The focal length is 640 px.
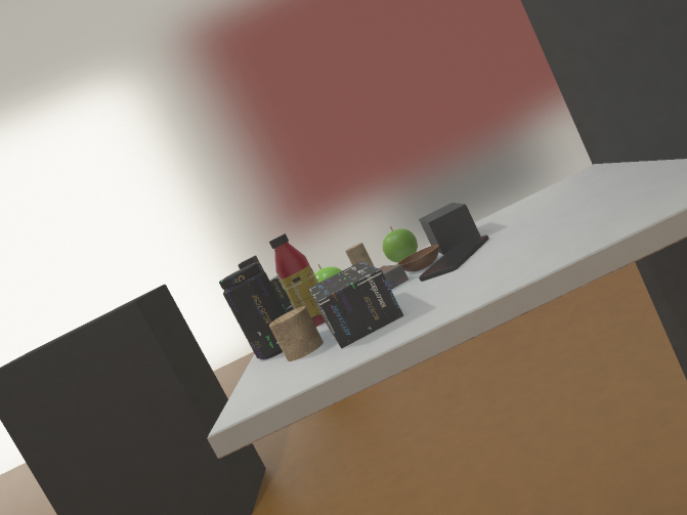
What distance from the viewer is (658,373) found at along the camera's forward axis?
2.028m

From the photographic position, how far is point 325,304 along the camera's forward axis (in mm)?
810

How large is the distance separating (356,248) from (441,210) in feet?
0.582

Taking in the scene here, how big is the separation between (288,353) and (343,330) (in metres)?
0.110

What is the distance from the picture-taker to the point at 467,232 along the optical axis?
1094 mm

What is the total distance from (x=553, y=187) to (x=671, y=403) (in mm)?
984

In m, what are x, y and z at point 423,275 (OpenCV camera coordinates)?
(0.121, 0.028, 0.970)

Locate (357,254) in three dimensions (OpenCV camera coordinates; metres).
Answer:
(0.028, -0.006, 1.226)

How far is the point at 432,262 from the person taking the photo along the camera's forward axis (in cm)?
106.8

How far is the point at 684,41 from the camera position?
0.788 m

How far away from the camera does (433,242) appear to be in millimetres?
1150

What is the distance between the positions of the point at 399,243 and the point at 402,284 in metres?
0.185

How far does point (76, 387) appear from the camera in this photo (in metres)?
2.415

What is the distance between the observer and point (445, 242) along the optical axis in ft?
3.594

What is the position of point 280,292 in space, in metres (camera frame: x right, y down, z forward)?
(-0.116, 0.064, 1.175)

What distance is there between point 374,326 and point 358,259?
41.7 cm

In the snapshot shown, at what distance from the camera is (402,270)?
3.401ft
